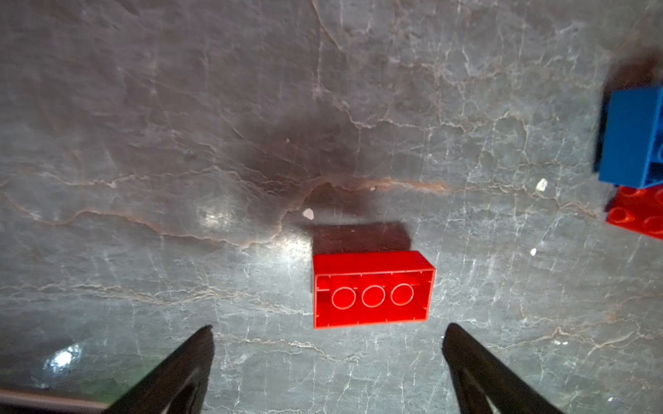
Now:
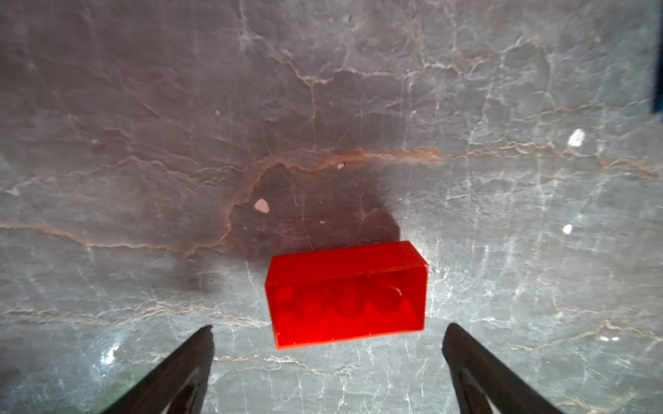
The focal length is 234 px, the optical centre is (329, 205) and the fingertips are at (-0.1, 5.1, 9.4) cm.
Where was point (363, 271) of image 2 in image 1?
[388, 271]
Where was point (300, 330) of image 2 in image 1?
[334, 314]
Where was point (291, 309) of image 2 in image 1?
[328, 296]
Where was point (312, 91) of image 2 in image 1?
[359, 132]
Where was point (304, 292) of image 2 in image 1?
[339, 283]
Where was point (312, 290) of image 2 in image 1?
[346, 283]
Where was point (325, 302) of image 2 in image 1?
[354, 293]
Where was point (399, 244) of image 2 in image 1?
[412, 252]
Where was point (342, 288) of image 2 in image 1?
[368, 283]
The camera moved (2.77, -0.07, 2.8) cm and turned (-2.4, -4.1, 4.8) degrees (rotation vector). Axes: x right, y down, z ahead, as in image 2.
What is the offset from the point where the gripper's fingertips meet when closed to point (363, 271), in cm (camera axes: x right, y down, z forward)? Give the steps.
In image 1: (388, 271)
Lens distortion: small
Without the rotation = (388, 271) rotated by (2.4, 4.1, -4.8) degrees = (410, 256)
Shift in x = 410 − 363 = 47 px
Pixels from centre = 410 − 329 = 81 px
Depth = (focal length × move right − pixels from centre × move ahead) ÷ shift = (234 × 2.77 − 81 × 2.8) ÷ 47 = (648.18 − 226.8) ÷ 47 = 421.38 ÷ 47 = 9.0 cm
Right of the camera = (x − centre x) × depth ÷ focal length = (363 − 329) × 9.0 ÷ 234 = 1.3 cm
Down from the camera = (y − centre y) × depth ÷ focal length = (271 − 205) × 9.0 ÷ 234 = 2.5 cm
Offset = (right, down, depth) − fingertips = (1.3, 2.5, 9.0) − (-0.1, 5.1, 9.4) = (1.4, -2.6, -0.4) cm
Would the fingertips close on that exact spot? no
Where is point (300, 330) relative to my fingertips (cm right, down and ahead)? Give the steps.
In image 1: (334, 314)
Lens distortion: small
Without the rotation = (334, 314) rotated by (2.4, 4.1, -4.8) degrees = (359, 301)
Shift in x = 359 − 300 = 59 px
Pixels from centre = 359 − 329 = 30 px
Depth = (focal length × move right − pixels from centre × move ahead) ÷ shift = (234 × 2.77 − 30 × 2.8) ÷ 59 = (648.18 − 84) ÷ 59 = 564.18 ÷ 59 = 9.6 cm
Right of the camera ≈ -1.2 cm
Down from the camera ≈ 4.8 cm
Offset = (right, down, depth) − fingertips = (-1.2, 4.8, 9.6) − (-0.1, 5.1, 9.4) = (-1.1, -0.3, 0.2) cm
Would the fingertips close on that exact spot? yes
